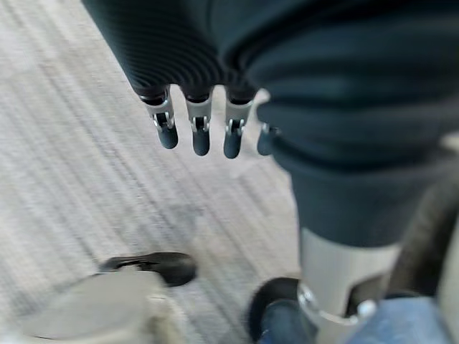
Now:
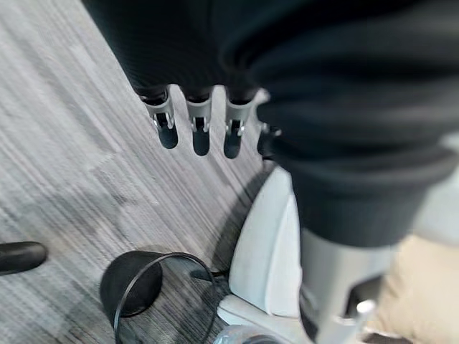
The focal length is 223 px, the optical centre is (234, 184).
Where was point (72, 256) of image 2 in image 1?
[219, 275]
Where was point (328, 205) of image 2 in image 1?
on the gripper
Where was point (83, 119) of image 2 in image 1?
hidden
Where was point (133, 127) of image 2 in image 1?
hidden
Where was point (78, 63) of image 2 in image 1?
hidden
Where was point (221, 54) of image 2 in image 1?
on the gripper
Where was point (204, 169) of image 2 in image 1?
hidden
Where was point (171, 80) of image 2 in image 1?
on the gripper
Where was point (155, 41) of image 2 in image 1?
on the gripper
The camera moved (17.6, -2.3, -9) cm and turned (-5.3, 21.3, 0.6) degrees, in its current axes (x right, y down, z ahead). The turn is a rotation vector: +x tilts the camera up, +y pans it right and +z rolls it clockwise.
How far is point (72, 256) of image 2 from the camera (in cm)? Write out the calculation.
Same point in image 1: (219, 275)
Lens distortion: small
With the camera's turn undone = (219, 275) rotated by (5.3, -21.3, -0.6) degrees = (132, 260)
Shift in x = 132 − 72 = 60 px
Pixels from centre = 132 − 234 = -102 px
Depth = (focal length × move right − pixels from centre × move ahead) / shift = (223 × 17.6 − (-102) × (-9)) / 60 = (3924.8 − 918) / 60 = 3006.8 / 60 = 50.1 cm
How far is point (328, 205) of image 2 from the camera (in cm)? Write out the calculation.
Same point in image 1: it moves with the camera, so can't triangulate
Estimated depth ≈ 5.5 cm
